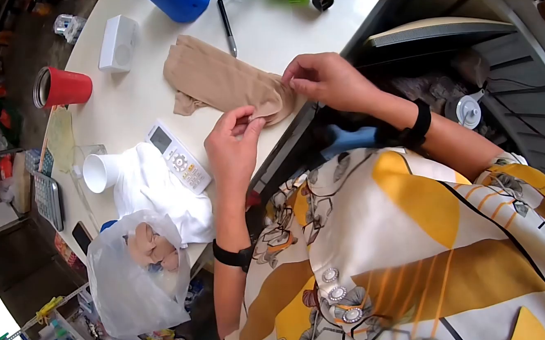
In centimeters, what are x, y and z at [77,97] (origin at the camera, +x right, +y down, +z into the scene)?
(-44.9, -17.6, 44.2)

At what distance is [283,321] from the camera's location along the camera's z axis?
205 mm

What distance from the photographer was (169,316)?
433mm

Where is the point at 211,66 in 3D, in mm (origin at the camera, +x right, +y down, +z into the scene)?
(-101, -176, 394)

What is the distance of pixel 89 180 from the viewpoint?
0.404 m

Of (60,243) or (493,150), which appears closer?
(493,150)

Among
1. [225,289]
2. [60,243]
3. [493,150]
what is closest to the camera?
[493,150]

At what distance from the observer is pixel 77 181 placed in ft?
1.709

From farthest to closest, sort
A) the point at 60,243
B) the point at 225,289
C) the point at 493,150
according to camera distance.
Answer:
1. the point at 60,243
2. the point at 225,289
3. the point at 493,150

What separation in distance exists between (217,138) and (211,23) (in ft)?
0.774

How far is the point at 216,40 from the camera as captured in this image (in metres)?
0.401

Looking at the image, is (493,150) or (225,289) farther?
(225,289)

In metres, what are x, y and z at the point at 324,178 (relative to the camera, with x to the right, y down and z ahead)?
(0.066, 0.010, 0.319)

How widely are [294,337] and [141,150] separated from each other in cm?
41.2

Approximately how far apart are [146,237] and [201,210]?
0.135 metres

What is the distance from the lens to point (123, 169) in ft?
1.457

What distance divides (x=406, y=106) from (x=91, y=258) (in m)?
0.549

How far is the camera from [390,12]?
29.52 inches

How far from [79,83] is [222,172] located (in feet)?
1.422

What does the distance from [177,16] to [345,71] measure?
31.6 centimetres

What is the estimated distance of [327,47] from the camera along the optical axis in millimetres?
382

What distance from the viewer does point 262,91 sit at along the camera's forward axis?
1.248 ft
